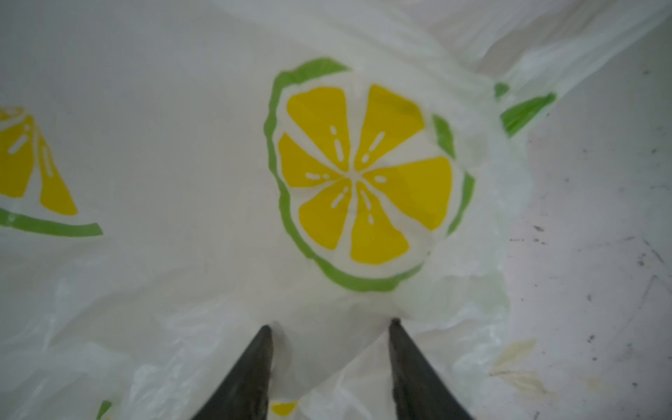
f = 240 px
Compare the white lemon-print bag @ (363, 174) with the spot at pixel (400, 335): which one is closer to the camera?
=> the spot at pixel (400, 335)
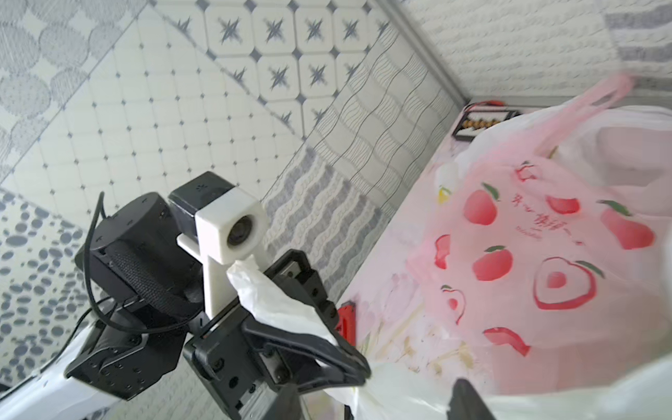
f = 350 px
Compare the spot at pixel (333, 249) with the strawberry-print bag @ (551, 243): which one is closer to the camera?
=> the strawberry-print bag @ (551, 243)
